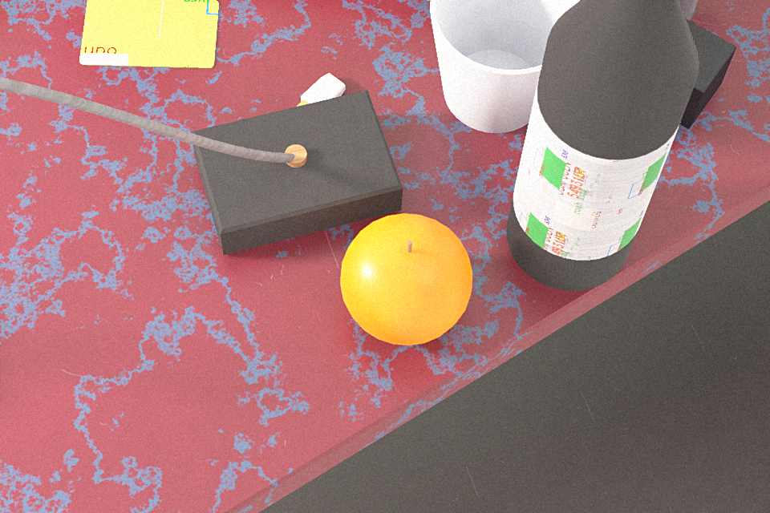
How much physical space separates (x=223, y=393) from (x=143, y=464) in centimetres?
6.0

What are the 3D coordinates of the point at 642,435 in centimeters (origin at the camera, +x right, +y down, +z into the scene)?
(32.3, 22.4, 181.8)

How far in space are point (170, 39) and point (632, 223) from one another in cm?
32.9

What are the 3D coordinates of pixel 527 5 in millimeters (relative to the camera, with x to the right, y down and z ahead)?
(89, -156, 903)

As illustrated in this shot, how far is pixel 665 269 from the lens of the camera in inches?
75.88

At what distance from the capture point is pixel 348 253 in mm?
816

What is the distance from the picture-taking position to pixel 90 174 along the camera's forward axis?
0.892 meters

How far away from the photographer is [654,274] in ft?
6.311

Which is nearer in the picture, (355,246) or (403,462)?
(355,246)

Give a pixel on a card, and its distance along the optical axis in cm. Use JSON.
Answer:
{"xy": [150, 33], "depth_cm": 94.2}

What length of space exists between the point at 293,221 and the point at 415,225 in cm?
8.6

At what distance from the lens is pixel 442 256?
80.0cm

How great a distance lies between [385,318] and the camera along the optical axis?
0.799 metres

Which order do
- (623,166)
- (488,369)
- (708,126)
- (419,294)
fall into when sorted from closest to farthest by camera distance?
(623,166) < (419,294) < (488,369) < (708,126)

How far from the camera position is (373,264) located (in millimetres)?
797

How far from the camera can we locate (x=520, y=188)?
32.31 inches

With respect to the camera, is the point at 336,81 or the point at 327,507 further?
the point at 327,507

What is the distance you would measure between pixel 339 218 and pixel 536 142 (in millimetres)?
154
